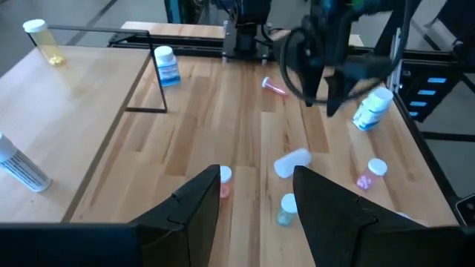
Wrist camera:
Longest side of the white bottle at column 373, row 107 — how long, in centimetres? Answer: approx. 8.9 cm
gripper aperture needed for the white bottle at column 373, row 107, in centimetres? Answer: approx. 4.4 cm
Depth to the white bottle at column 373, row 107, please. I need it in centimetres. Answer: approx. 45.3 cm
